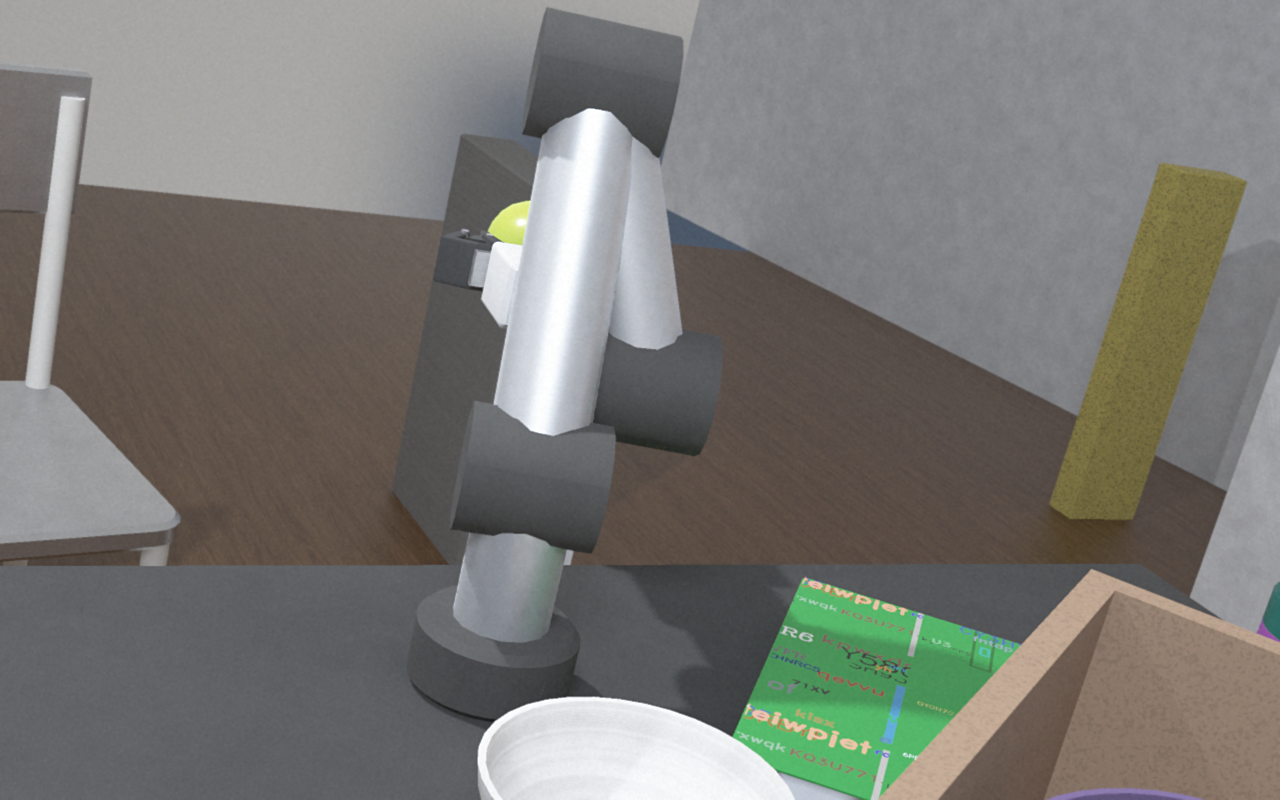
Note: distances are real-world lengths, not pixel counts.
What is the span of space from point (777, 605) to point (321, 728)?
319mm

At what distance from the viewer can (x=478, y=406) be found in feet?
2.588

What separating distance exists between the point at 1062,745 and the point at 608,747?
189 millimetres

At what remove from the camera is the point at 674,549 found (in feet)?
10.858

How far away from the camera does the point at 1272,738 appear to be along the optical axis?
2.096 ft

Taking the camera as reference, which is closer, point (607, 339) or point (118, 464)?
point (607, 339)

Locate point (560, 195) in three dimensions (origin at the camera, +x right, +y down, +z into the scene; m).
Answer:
(-0.036, -0.093, 0.798)

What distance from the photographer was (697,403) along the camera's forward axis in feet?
2.708

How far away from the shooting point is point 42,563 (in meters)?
2.701

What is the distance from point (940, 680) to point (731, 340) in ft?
12.764

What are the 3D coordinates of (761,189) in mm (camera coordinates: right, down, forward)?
(400, -693, 5784)

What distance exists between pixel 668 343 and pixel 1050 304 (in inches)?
166.02

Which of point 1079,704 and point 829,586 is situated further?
point 829,586

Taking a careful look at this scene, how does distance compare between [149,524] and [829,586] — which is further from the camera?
[149,524]

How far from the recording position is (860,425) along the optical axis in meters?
4.300

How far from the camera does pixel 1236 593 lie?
3.311m

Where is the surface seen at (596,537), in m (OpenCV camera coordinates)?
(-0.019, 0.061, 0.785)

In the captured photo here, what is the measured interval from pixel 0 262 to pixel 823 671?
11.574 ft

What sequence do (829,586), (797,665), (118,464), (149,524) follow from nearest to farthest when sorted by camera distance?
(797,665), (829,586), (149,524), (118,464)

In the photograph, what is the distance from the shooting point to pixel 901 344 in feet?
16.820

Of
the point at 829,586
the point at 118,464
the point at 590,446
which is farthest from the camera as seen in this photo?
the point at 118,464

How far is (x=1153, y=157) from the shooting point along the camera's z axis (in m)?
4.616

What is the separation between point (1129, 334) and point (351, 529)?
1793 mm
